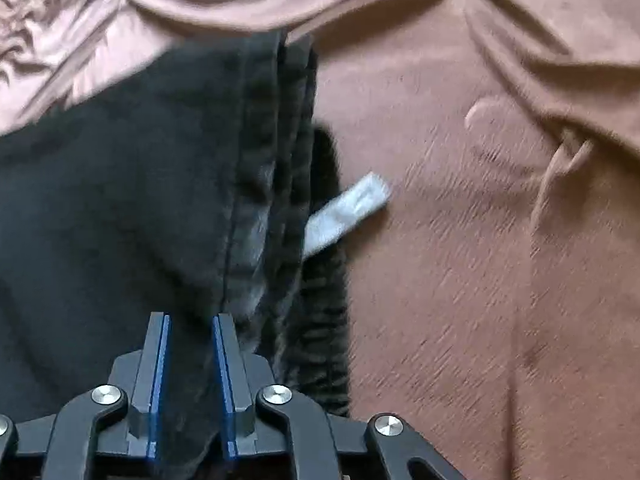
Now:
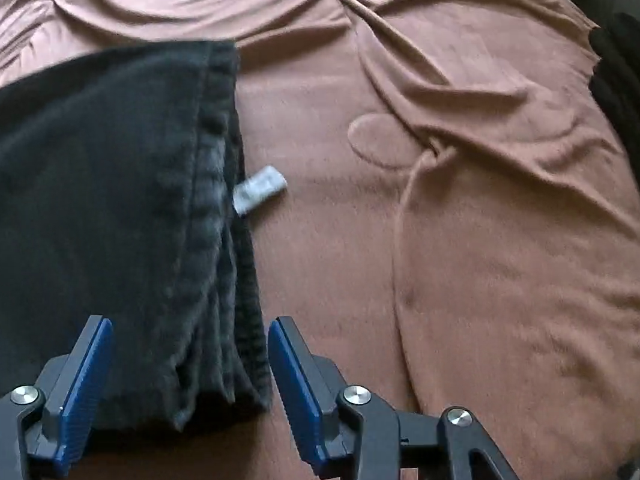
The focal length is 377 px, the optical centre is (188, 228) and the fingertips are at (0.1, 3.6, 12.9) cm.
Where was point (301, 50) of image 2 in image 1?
[398, 19]
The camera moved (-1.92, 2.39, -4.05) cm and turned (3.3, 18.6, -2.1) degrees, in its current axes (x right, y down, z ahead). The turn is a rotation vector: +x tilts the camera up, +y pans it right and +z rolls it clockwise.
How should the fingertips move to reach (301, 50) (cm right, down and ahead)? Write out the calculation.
Same point in image 1: (398, 19)
Lens distortion: too large to triangulate
Estimated depth ~ 27.2 cm
Right of the camera ~ 9.2 cm
Down from the camera ~ -14.5 cm
From the fingertips = (right, down, depth) - fingertips = (9.2, -14.5, 27.2) - (0.1, 3.6, 12.9) = (9.1, -18.1, 14.3) cm
Is that point where the fingertips would close? no
